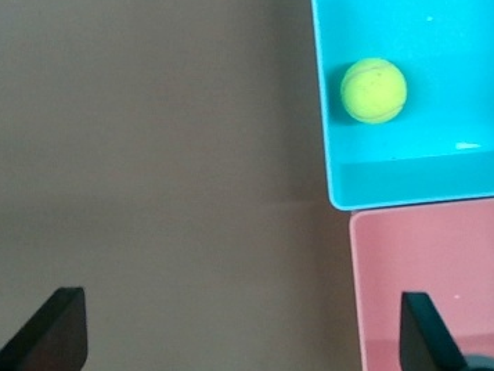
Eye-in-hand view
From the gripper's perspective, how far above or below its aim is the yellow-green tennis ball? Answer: 4.1 cm up.
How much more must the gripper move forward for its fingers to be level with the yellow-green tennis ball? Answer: 36.1 cm.
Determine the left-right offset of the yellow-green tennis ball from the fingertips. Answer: 10.1 cm right.
